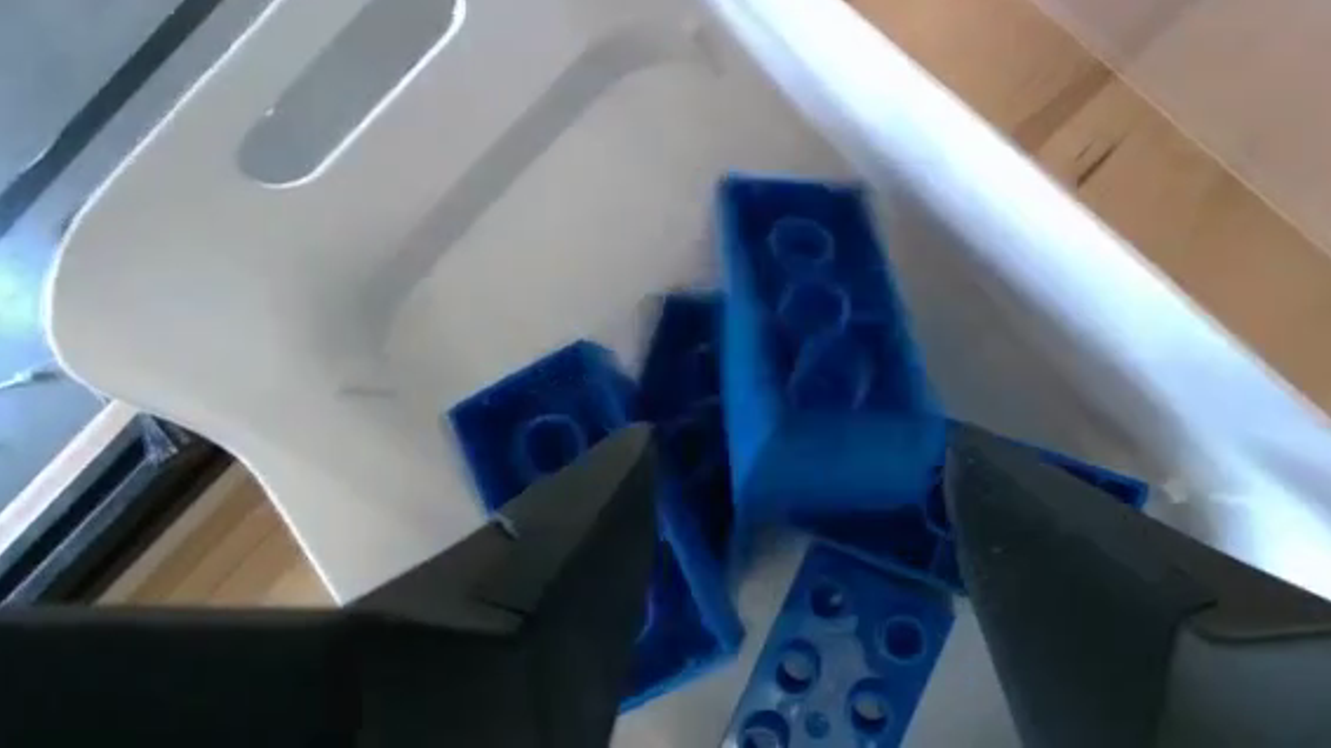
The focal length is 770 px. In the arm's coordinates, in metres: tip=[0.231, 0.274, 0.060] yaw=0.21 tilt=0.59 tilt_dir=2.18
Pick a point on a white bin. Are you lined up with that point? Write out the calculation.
White bin: pixel (292, 314)
Where the gripper would land: (832, 466)
Gap right in the picture ≈ -0.126 m
Gap up in the picture ≈ 0.036 m
Picture right, in the arm's axes = (cos(yaw), sin(yaw)) = (cos(0.21), sin(0.21)) = (0.978, 0.208)
Picture up, in the arm's axes = (-sin(yaw), cos(yaw)) = (-0.208, 0.978)
Move = gap right × picture right + gap up × picture up = -0.126 × (0.978, 0.208) + 0.036 × (-0.208, 0.978) = (-0.131, 0.009) m
Target = tip + move = (0.231, 0.274) + (-0.131, 0.009) = (0.100, 0.283) m
Distance to move = √((-0.131)² + 0.009²) = 0.131 m
Lined up (within 0.02 m)? 0.131 ≥ 0.02, so no
